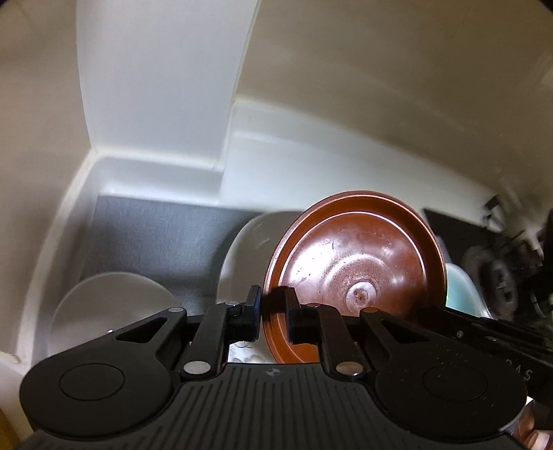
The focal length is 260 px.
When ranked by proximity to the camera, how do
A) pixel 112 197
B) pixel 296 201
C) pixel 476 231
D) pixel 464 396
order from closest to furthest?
pixel 464 396 → pixel 112 197 → pixel 296 201 → pixel 476 231

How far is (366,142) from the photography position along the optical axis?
393 millimetres

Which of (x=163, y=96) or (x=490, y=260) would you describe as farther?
(x=490, y=260)

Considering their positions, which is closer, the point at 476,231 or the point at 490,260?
the point at 490,260

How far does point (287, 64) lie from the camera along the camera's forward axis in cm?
29.0

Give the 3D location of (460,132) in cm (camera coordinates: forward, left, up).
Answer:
(36.6, -35.1, 19.2)

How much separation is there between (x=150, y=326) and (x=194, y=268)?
0.160 meters

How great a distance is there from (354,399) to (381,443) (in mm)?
15

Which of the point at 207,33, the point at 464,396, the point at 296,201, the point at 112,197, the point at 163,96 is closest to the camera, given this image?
the point at 464,396

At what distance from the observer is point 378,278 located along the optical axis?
0.172 meters

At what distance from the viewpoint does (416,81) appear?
0.972 ft

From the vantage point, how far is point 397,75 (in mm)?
293

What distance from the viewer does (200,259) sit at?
244mm

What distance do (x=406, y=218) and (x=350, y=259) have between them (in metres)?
0.051

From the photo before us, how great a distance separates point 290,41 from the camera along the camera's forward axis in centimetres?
26.0

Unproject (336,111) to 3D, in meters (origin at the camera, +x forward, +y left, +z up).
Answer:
(0.356, -0.095, 0.187)

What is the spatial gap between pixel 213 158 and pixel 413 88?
0.315m

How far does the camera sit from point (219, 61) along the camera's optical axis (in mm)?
167

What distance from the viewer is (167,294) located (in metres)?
0.168

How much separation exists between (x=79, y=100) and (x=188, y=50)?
0.112m

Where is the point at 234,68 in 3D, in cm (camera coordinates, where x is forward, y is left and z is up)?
(17.5, 3.2, 13.3)

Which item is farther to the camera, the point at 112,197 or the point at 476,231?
the point at 476,231

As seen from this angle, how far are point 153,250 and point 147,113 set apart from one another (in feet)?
0.425
